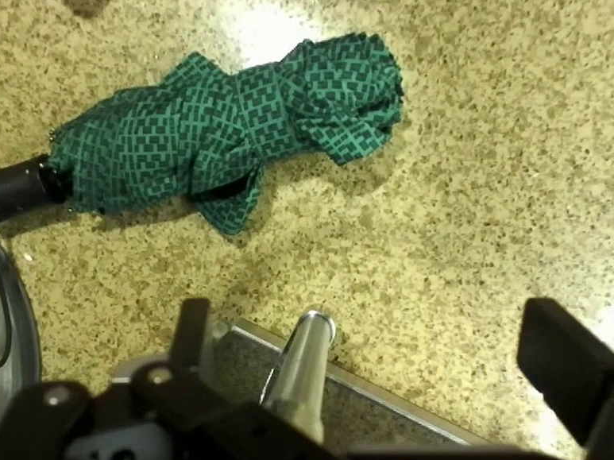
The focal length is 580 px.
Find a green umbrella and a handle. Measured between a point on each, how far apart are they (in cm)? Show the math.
Green umbrella: pixel (163, 142), depth ≈ 32.5 cm
Handle: pixel (8, 189), depth ≈ 36.3 cm
Difference in the image plane ≈ 10.5 cm
Depth difference = 36.3 - 32.5 = 3.8 cm
Total distance = √(difference in the image plane² + depth difference²) = √(10.5² + 3.8²) = 11.2 cm
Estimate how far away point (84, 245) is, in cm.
39.8
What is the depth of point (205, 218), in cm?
38.4
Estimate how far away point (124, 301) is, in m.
0.40
